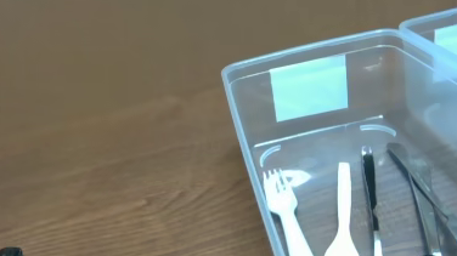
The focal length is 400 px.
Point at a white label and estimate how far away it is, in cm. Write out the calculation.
Position in the image: (308, 90)
Edge pixels: (272, 95), (346, 80)
Size in the image = √((346 − 272)² + (95 − 80)²) = 76 px
True size ≈ 8.1 cm
Depth = focal length × true size / size in the image = 400 × 8.1 / 76 = 42.6 cm
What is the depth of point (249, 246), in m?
0.32
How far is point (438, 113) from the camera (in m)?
0.36
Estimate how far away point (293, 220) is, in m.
0.33
